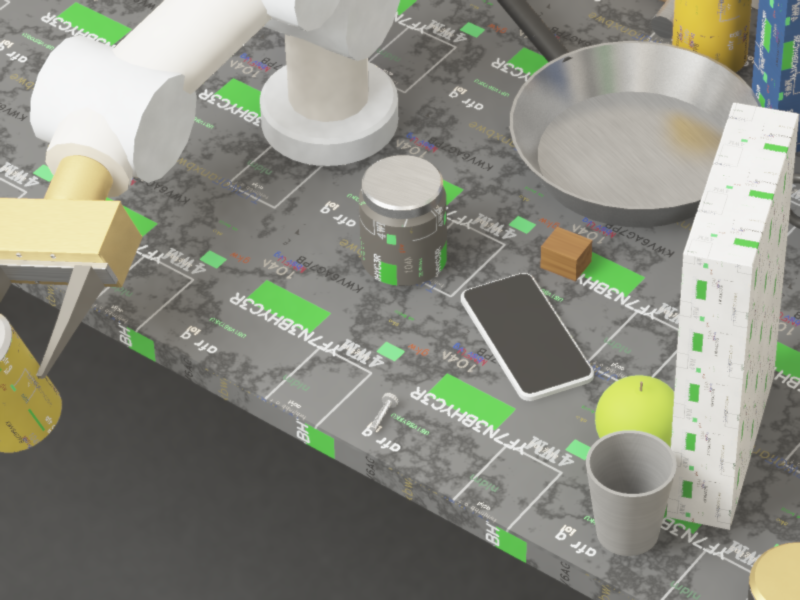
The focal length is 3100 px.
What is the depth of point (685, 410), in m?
2.516
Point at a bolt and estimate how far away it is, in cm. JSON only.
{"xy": [388, 403], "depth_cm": 269.9}
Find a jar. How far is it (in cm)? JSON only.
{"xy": [403, 220], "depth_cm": 275.8}
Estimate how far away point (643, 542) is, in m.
2.569
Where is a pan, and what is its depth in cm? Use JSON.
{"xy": [622, 124], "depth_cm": 296.6}
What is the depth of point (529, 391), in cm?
270.8
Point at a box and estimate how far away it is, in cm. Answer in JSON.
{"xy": [730, 313], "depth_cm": 242.7}
